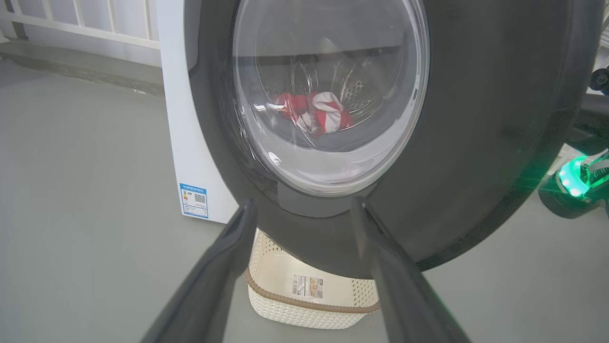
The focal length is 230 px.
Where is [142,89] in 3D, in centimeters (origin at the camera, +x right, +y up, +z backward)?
(-87.4, 51.2, -121.1)

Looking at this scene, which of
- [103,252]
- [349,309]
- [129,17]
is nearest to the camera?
[349,309]

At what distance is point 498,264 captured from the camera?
0.791 meters

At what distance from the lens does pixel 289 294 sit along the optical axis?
21.65 inches

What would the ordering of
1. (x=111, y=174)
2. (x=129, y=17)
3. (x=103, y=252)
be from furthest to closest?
(x=129, y=17)
(x=111, y=174)
(x=103, y=252)

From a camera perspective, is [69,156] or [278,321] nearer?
[278,321]

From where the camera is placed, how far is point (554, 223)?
1.096 meters

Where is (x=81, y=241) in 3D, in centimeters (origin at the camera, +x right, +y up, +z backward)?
(-54.3, -13.6, -54.0)

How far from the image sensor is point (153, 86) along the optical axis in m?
1.173

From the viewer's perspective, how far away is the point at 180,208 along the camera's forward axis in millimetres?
682

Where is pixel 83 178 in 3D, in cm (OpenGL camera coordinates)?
(-68.8, 1.9, -69.3)

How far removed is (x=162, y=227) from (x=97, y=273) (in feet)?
0.540

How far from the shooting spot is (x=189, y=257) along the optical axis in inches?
22.47

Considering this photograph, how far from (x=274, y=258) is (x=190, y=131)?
374 mm

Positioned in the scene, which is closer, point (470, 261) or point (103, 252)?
point (103, 252)

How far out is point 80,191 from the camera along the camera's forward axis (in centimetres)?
65.5

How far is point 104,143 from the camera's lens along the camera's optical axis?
2.775ft

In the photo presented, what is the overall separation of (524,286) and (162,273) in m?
1.081

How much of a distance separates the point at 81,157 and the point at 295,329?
896 millimetres

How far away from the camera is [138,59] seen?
1.265 metres

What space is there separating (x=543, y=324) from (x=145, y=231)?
3.759 feet

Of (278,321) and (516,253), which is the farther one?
(516,253)

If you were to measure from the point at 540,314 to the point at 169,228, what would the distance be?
1108 millimetres
